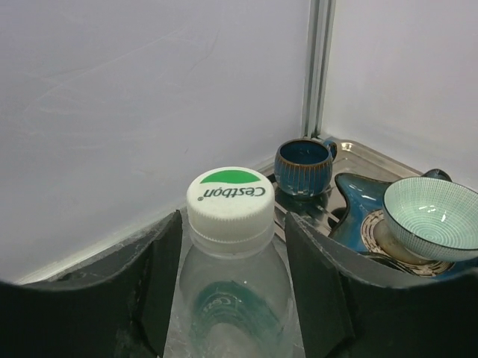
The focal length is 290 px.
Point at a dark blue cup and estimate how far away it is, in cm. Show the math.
Pixel: (302, 165)
Opposite edges: (274, 167), (331, 170)
Span in pixels = √((331 − 274)² + (170 − 167)²) = 57 px
Real span ≈ 8.1 cm
Depth = focal length × real span ÷ span in pixels = 290 × 8.1 ÷ 57 = 41.2 cm
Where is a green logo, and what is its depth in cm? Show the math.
Pixel: (233, 175)
Opposite edges: (208, 176), (256, 176)
Span in pixels = 256 − 208 = 48 px
Real span ≈ 2.5 cm
Depth = focal length × real span ÷ span in pixels = 290 × 2.5 ÷ 48 = 15.1 cm
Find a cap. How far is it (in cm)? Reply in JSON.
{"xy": [229, 199], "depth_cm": 13.5}
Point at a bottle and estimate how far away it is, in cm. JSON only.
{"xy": [234, 281], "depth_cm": 14.2}
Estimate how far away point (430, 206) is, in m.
0.337
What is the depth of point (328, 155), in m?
0.410
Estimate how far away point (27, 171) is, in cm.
35.3
